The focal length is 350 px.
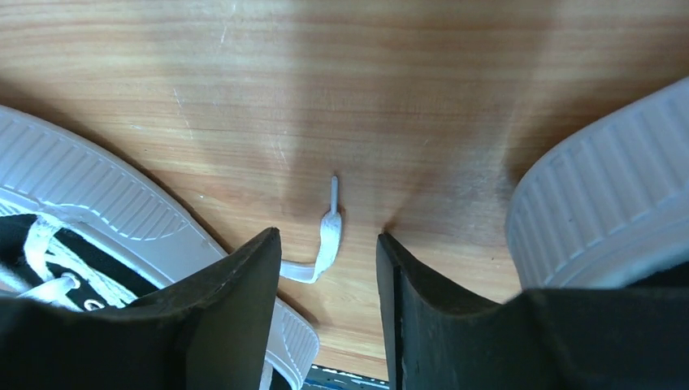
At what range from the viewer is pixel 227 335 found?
0.077 m

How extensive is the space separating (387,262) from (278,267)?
46mm

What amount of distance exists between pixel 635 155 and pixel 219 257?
17.0 centimetres

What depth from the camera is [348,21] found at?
3.24 inches

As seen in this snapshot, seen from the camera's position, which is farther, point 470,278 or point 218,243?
point 218,243

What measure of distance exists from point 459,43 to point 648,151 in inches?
1.73

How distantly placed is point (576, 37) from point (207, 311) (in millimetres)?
95

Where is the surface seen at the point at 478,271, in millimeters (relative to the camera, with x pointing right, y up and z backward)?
(60, -34, -151)

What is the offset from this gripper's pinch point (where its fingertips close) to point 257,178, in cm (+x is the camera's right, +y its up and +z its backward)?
(-2.7, 2.4, 1.1)

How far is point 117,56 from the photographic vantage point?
10.7cm

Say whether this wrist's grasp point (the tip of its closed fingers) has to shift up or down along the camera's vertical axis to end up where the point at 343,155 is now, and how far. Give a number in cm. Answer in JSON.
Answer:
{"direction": "up", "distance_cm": 3.0}

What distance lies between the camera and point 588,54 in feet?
0.246

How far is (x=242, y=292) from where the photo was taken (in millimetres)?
92

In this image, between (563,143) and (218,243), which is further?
(218,243)

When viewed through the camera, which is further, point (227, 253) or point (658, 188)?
point (227, 253)

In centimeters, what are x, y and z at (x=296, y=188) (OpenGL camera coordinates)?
(-1.7, 0.2, -13.7)

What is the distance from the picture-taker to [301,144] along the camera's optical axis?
118 mm

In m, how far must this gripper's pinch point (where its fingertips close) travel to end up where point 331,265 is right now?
0.034

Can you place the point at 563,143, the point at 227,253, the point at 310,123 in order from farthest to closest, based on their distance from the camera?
the point at 227,253, the point at 310,123, the point at 563,143

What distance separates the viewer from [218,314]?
0.074 m

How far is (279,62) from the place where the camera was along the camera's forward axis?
0.314ft

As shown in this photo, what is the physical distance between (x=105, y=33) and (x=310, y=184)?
0.259 feet

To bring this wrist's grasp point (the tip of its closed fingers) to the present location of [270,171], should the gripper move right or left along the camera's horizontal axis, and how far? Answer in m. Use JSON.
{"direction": "left", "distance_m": 0.021}

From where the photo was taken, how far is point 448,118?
9.6 cm

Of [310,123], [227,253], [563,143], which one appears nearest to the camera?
[563,143]

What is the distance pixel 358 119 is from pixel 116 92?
85mm

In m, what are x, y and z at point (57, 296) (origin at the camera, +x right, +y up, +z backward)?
(-0.123, -0.045, -0.149)
